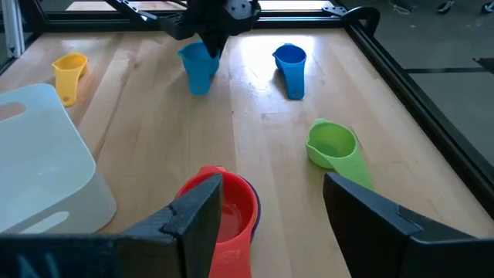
Input: Robot, how far forward along the tool axis is the green cup at pixel [332, 144] from your fingertips (cm)? Tell me briefly.
Output: 23.5 centimetres in the pointing direction.
Input: In the hand cam, gripper up or down to aim squarely at the blue cup at pixel [290, 56]? Tell me briefly.
Output: Up.
Input: I want to know how far the blue cup at pixel [290, 56] is from the camera. (in cm) Answer in a sentence.
Output: It's about 49.5 centimetres away.
